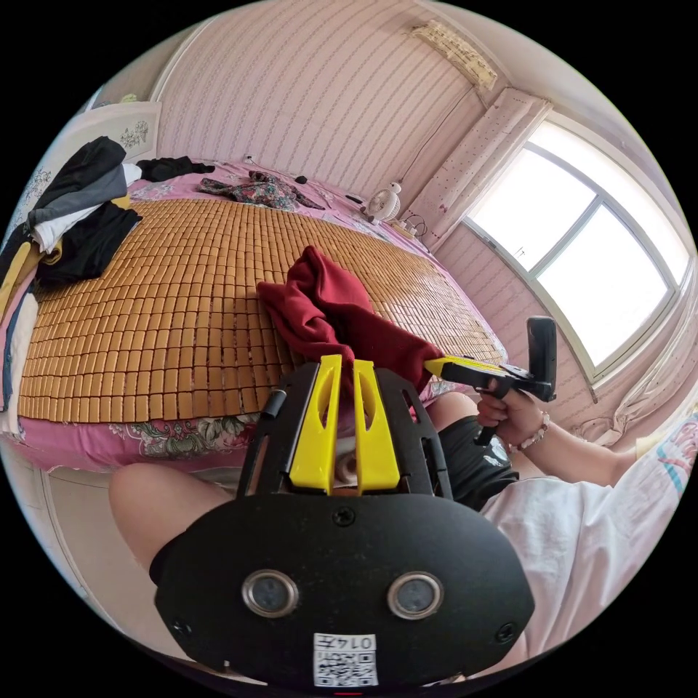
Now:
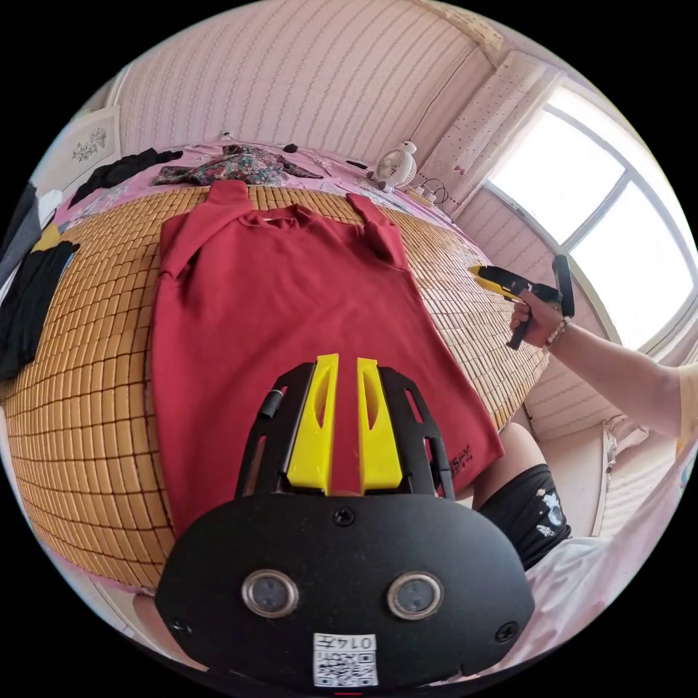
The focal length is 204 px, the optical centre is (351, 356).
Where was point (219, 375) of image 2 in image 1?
[257, 303]
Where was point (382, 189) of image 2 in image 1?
[370, 222]
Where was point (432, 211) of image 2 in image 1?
[412, 243]
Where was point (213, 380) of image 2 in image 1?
[253, 304]
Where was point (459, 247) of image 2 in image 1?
[427, 270]
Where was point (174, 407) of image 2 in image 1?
[228, 312]
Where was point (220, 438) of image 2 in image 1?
[253, 329]
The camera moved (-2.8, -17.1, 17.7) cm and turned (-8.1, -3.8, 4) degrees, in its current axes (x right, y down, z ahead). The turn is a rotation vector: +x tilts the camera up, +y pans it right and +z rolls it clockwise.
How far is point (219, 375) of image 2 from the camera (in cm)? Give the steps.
In image 1: (257, 303)
Lens distortion: too large to triangulate
Estimated depth ≈ 20.3 cm
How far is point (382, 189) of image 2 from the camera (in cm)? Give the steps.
In image 1: (370, 222)
Lens distortion: too large to triangulate
Estimated depth ≈ 83.7 cm
